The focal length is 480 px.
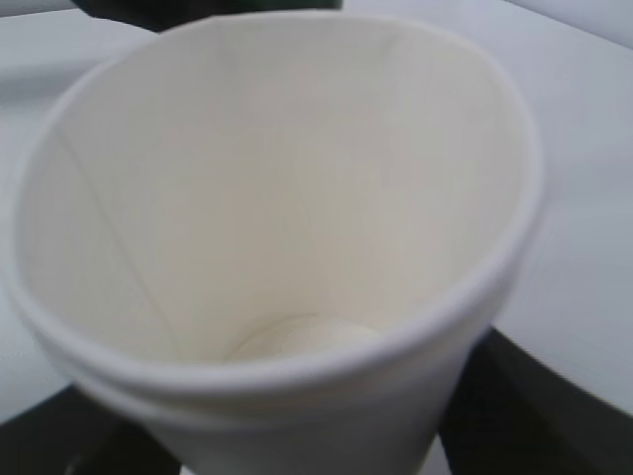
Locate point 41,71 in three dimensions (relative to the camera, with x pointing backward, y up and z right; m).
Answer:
(-0.498, 0.150, -0.283)

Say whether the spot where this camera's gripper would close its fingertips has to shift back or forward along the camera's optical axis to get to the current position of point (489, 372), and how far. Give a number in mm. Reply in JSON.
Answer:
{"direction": "back", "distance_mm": 40}

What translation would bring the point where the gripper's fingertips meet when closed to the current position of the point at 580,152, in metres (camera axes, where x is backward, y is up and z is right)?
(-0.186, 0.067, 0.165)

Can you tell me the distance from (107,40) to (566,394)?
2.089 ft

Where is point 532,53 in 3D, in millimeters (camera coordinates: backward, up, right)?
(-467, 158, 204)

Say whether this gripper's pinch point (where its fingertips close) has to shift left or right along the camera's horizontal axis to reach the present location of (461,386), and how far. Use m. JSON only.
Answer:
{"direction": "right", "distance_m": 0.028}

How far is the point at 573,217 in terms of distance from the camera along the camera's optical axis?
0.253m

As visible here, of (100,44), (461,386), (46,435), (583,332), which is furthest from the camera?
(100,44)

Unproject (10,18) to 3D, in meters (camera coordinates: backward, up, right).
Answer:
(-0.714, 0.295, -0.451)

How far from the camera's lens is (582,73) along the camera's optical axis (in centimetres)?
41.9

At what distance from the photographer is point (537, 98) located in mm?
380

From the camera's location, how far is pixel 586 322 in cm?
19.5

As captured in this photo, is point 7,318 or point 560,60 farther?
point 560,60

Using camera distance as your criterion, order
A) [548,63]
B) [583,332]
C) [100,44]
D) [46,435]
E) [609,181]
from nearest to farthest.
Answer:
[46,435] → [583,332] → [609,181] → [548,63] → [100,44]

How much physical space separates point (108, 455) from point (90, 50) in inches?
22.93

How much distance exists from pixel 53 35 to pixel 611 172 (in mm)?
642

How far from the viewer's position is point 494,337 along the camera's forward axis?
0.303 ft

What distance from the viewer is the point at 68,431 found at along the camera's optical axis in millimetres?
66

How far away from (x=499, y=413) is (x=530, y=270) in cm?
16.3

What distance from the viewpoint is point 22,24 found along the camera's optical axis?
68.0 centimetres

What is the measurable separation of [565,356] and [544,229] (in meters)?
0.082

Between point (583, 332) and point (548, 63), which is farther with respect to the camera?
point (548, 63)

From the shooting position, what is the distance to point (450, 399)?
0.315 ft

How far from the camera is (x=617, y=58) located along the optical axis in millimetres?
446

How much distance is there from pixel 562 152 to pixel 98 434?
31.2cm

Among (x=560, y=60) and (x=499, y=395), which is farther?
(x=560, y=60)

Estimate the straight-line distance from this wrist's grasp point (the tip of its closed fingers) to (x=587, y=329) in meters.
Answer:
0.129
